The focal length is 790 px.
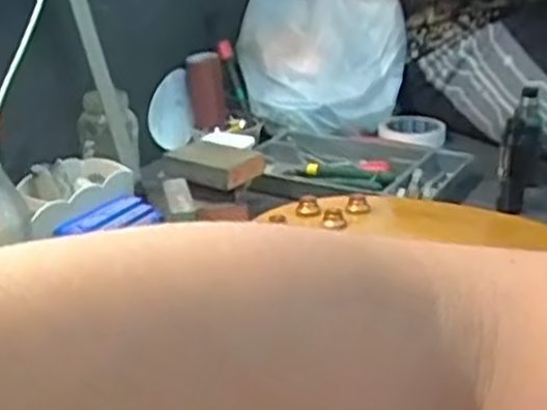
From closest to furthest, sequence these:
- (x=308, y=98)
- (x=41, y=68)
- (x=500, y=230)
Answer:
(x=500, y=230) < (x=41, y=68) < (x=308, y=98)

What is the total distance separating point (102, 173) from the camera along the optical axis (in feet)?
3.06

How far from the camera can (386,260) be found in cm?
21.9

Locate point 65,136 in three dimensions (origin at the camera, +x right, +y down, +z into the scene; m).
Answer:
(-0.254, -0.084, 0.955)

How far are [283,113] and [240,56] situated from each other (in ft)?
0.45

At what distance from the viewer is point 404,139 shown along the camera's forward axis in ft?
3.71

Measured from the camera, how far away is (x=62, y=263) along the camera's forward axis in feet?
0.54

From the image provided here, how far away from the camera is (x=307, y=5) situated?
1.29m

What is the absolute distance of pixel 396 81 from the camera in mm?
1231

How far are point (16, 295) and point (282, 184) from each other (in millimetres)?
813

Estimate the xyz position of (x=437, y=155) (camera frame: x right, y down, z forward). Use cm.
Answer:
(21.3, -6.4, 104.4)

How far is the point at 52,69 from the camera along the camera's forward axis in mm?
919

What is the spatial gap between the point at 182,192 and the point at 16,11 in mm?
258

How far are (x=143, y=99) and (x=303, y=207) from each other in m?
0.45

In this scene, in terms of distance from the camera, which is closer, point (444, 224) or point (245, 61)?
point (444, 224)

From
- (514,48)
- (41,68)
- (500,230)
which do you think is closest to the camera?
(500,230)

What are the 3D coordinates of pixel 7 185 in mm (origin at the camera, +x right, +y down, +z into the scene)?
(-235, -17, 688)

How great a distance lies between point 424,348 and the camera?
0.678ft

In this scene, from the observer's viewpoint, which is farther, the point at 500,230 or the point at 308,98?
the point at 308,98

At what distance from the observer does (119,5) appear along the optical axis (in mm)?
1067

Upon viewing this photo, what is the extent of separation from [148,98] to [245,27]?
22.9cm

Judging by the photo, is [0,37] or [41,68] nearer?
[0,37]

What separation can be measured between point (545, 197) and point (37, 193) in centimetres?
60.0
